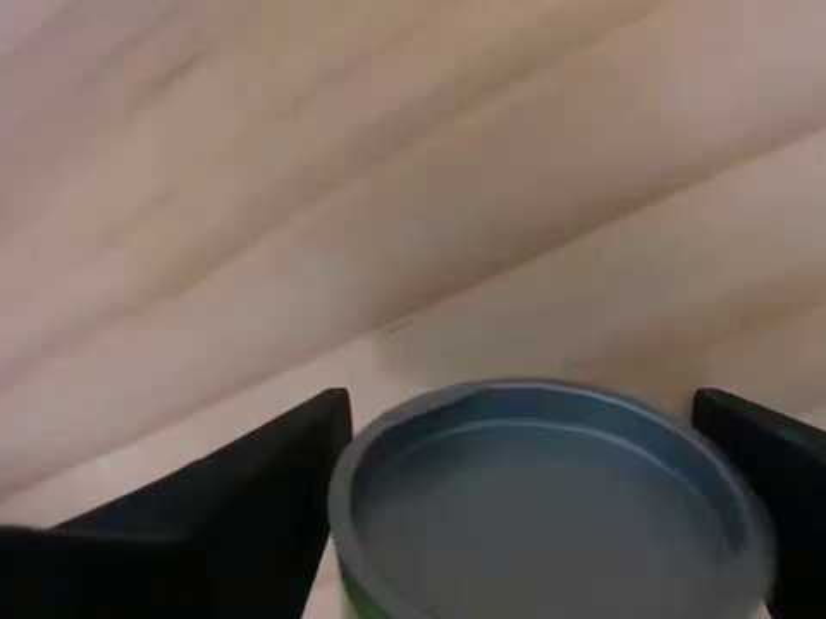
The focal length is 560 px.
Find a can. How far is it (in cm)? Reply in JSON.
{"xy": [534, 501], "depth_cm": 8.8}
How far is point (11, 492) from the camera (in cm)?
16.8
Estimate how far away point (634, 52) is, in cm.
10.1
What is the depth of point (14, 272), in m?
0.14
